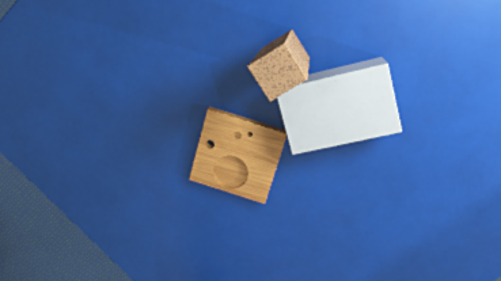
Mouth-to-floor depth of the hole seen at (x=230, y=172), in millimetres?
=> 8
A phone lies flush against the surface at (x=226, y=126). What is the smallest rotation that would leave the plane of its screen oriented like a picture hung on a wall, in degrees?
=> 89
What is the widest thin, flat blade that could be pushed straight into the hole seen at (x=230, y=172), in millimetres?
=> 50
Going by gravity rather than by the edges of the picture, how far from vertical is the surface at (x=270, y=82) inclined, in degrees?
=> 90
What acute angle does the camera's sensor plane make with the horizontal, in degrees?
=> 21
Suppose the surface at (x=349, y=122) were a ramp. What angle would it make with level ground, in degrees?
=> 0
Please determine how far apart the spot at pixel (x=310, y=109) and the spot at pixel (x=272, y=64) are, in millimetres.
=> 122
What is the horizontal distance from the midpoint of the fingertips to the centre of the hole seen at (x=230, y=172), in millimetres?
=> 200
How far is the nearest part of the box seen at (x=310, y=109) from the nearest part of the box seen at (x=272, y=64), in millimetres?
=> 8
